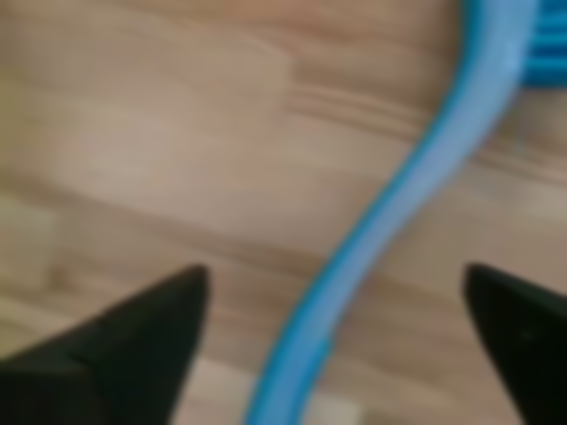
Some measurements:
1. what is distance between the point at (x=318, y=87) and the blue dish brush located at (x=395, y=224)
Just about 54 mm.
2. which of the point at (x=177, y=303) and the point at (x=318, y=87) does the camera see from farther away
The point at (x=318, y=87) is further away.
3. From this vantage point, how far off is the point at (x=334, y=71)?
Maybe 131 mm.
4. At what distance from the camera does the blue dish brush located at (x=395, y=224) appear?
About 129 mm from the camera.
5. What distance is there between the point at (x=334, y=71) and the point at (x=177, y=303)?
About 92 mm.
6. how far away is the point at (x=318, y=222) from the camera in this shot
137 mm.
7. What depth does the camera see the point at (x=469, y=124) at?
Maybe 119 mm.
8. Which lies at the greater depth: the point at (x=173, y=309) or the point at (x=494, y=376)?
The point at (x=494, y=376), it's more distant.
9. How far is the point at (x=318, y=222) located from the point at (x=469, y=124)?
Close to 60 mm.
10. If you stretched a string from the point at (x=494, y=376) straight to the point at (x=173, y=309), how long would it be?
Estimated: 115 mm.
